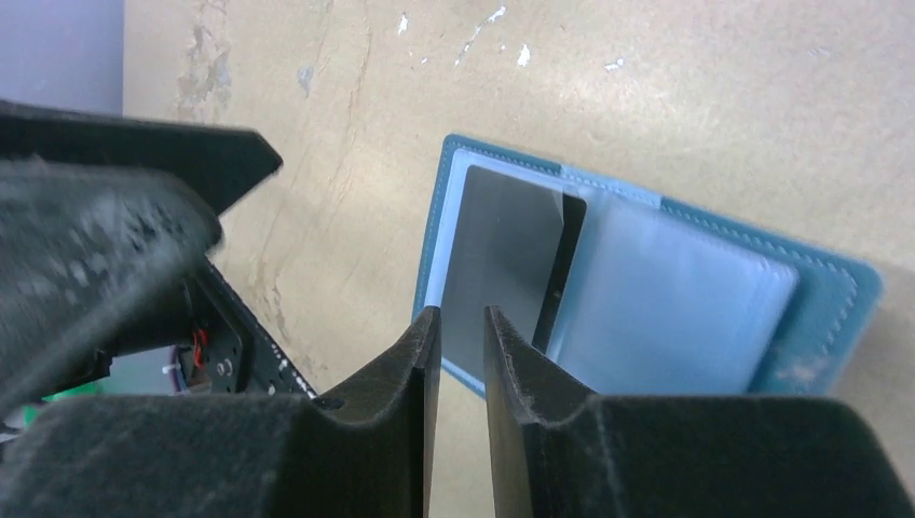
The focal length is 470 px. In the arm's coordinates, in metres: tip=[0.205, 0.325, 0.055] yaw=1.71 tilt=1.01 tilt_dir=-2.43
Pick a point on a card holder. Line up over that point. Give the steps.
Card holder: pixel (694, 304)
Spot straight below the gripper: (461, 314)
Offset right in the image ≈ 0.062 m
Offset up in the image ≈ 0.007 m
Image right, in the arm's axes = (cos(yaw), sin(yaw)) = (cos(1.71), sin(1.71)) = (-0.139, 0.990)
Image up, in the arm's axes = (-sin(yaw), cos(yaw)) = (-0.990, -0.139)
Move = offset right × image right + offset up × image up = 0.062 × (-0.139, 0.990) + 0.007 × (-0.990, -0.139) = (-0.016, 0.060) m
New position = tip + move = (0.205, 0.325) + (-0.016, 0.060) = (0.189, 0.385) m
Length of the move = √((-0.016)² + 0.060²) = 0.062 m
Lined up already (within 0.02 m)? 0.062 ≥ 0.02, so no
